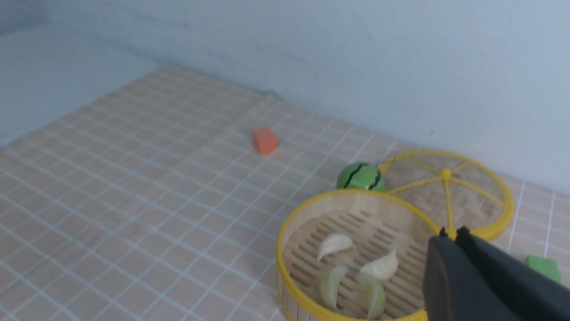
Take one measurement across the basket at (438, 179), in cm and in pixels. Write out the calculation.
Real size: about 21.9 cm
Edges: (400, 153), (505, 227)
Apparent size = sqrt((505 - 400)^2 + (227 - 153)^2) = 128 px
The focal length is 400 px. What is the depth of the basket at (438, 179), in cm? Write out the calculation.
Depth = focal length * real size / apparent size = 400 * 21.9 / 128 = 68.4 cm
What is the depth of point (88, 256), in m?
0.603
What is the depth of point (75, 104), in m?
0.992
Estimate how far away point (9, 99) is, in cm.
102.6
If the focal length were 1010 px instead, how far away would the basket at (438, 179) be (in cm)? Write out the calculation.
Depth = focal length * real size / apparent size = 1010 * 21.9 / 128 = 172.8 cm
